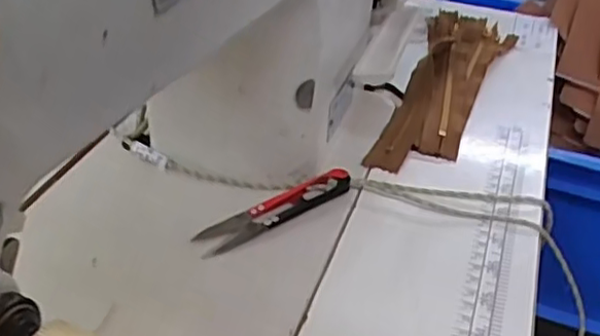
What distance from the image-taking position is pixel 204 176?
0.423m

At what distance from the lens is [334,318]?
1.126ft

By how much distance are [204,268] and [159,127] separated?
0.341 ft

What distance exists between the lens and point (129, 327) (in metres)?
0.328

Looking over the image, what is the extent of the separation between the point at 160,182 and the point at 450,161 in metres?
0.193

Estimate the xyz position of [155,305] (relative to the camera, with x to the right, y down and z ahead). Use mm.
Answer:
(-74, 71, 342)

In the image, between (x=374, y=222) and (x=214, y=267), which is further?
(x=374, y=222)

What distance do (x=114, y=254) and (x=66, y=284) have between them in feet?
0.110

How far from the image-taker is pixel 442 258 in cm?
37.7

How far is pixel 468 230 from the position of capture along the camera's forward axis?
398mm

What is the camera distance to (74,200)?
39.1cm

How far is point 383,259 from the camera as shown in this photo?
0.375 meters

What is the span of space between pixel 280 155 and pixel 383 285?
102mm

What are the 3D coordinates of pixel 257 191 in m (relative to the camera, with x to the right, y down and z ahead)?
(-0.026, 0.015, 0.417)

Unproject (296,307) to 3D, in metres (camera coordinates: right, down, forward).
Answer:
(-0.002, 0.072, 0.343)

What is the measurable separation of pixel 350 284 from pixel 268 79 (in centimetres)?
12.2

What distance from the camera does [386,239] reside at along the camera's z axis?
388 millimetres

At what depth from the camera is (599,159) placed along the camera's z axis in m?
0.587

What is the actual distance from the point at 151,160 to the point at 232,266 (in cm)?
10.6

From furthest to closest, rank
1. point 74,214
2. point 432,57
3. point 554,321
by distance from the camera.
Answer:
point 554,321, point 432,57, point 74,214

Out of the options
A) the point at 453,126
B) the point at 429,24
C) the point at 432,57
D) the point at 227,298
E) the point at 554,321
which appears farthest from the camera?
the point at 554,321

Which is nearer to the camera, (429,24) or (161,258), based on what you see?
(161,258)

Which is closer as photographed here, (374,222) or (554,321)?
(374,222)
